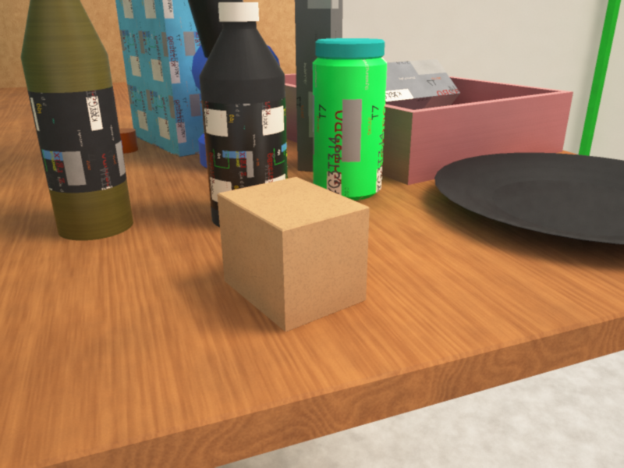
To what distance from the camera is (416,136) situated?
20.82 inches

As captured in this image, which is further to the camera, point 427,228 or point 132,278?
point 427,228

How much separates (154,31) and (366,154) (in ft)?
1.076

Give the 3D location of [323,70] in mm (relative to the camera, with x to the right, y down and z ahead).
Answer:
(10, -143, 458)

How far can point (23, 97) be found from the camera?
1150 mm

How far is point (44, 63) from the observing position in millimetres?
364

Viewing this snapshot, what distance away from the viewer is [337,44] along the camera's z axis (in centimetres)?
44.5

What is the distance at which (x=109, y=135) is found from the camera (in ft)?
1.321

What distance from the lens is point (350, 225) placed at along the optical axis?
298 millimetres

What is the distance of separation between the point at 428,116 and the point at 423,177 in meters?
0.064

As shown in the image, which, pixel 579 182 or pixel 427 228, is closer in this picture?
pixel 427 228

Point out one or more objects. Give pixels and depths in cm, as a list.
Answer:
- bottle [242, 107]: 39.3 cm
- jar [349, 115]: 46.3 cm

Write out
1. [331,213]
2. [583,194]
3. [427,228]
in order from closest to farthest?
[331,213], [427,228], [583,194]

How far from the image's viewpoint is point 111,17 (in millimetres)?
1325

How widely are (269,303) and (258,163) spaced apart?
0.482ft

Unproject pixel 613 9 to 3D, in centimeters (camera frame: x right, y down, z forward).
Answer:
(134.7, -100.2, 233.1)

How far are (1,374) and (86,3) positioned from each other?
1.281 metres

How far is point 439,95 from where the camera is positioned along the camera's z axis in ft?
2.406
